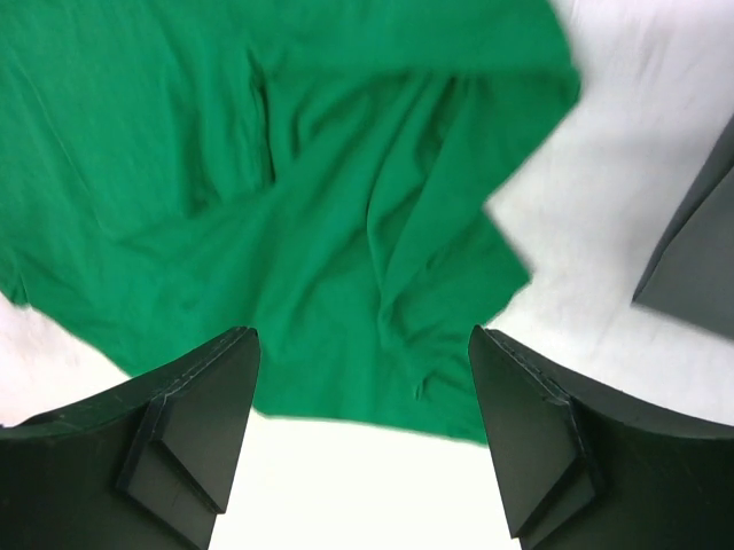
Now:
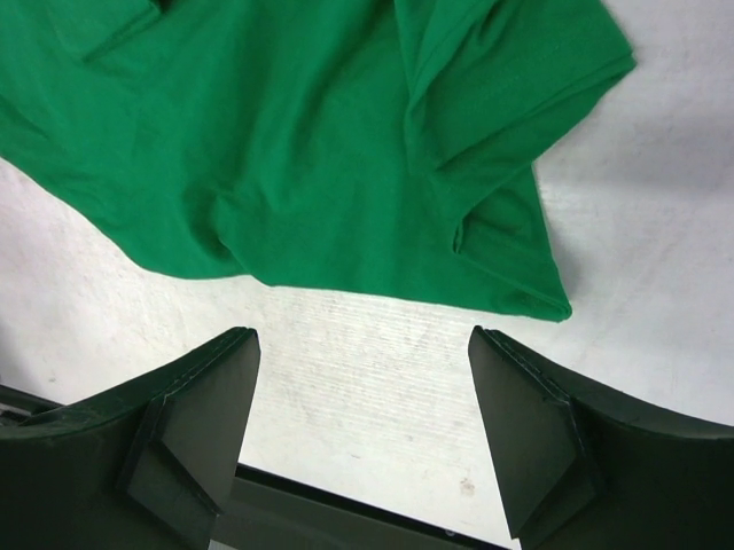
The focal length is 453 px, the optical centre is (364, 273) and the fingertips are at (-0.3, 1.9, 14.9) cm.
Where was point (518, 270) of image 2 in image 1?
[464, 412]
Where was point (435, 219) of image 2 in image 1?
[402, 372]
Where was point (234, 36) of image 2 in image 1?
[249, 242]
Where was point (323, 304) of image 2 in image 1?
[312, 427]
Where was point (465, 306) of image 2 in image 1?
[427, 431]
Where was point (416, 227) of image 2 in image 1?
[388, 375]
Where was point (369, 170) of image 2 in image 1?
[351, 335]
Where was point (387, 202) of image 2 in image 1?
[364, 359]
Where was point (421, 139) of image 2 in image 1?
[390, 327]
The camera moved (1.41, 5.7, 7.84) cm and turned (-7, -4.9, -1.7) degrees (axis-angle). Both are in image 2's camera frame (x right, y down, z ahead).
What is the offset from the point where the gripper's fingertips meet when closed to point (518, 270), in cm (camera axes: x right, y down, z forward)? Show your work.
Same point in image 1: (464, 412)
Lens distortion: small
Corrected for the turn = (464, 412) rotated by (7, 4.9, 1.7) degrees = (499, 359)
Shift in y = 359 − 270 = 89 px
Pixels from centre = 359 − 273 = 86 px
Depth = (focal length × move down − pixels from centre × move ahead) ÷ shift = (453 × 5.7 − 86 × 7.84) ÷ 89 = (2582.1 − 674.24) ÷ 89 = 1907.86 ÷ 89 = 21.4 cm
Right of the camera = (x − centre x) × depth ÷ focal length = (518 − 364) × 21.4 ÷ 453 = 7.3 cm
Down from the camera = (y − centre y) × depth ÷ focal length = (270 − 273) × 21.4 ÷ 453 = -0.1 cm
From the fingertips = (right, down, depth) − fingertips = (7.3, -0.1, 21.4) − (-0.3, 1.9, 14.9) = (7.6, -2.0, 6.5) cm
Between the fingers? no
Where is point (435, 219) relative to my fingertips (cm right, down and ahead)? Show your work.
Same point in image 1: (402, 372)
Lens distortion: small
Corrected for the turn = (402, 372) rotated by (7, 4.9, 1.7) degrees = (438, 318)
Shift in y = 318 − 219 = 99 px
Pixels from centre = 318 − 273 = 45 px
Depth = (focal length × move down − pixels from centre × move ahead) ÷ shift = (453 × 5.7 − 45 × 7.84) ÷ 99 = (2582.1 − 352.8) ÷ 99 = 2229.3 ÷ 99 = 22.5 cm
Right of the camera = (x − centre x) × depth ÷ focal length = (435 − 364) × 22.5 ÷ 453 = 3.5 cm
Down from the camera = (y − centre y) × depth ÷ focal length = (219 − 273) × 22.5 ÷ 453 = -2.7 cm
From the fingertips = (right, down, depth) − fingertips = (3.5, -2.7, 22.5) − (-0.3, 1.9, 14.9) = (3.8, -4.6, 7.6) cm
Between the fingers? no
